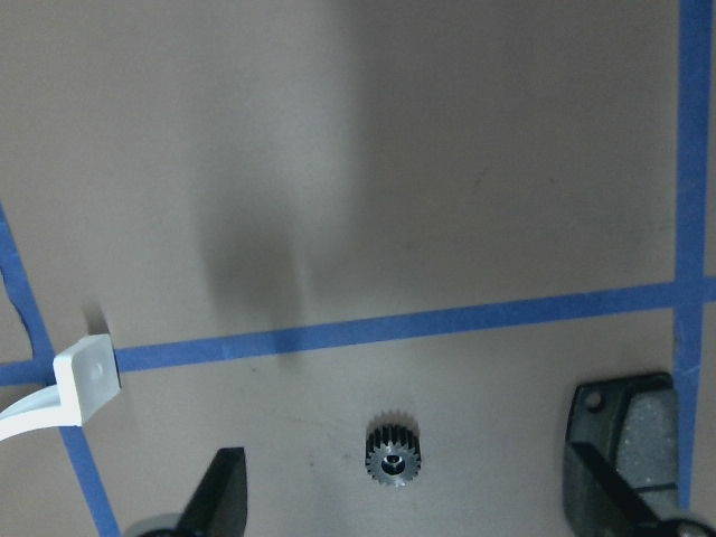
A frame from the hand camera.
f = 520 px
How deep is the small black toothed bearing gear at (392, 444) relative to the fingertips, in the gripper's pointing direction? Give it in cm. 3.6 cm forward.
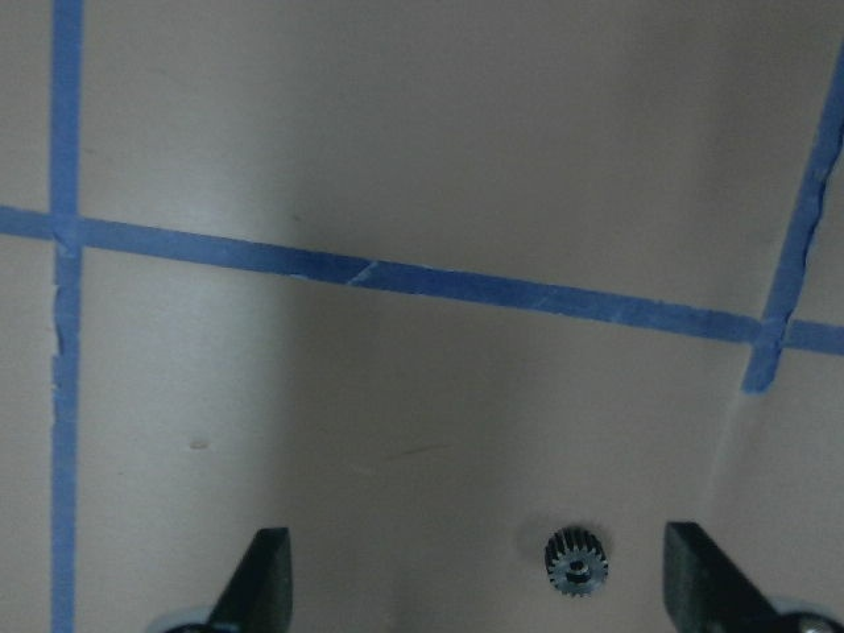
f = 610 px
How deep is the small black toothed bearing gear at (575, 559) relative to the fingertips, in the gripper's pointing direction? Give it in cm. 5.4 cm forward.
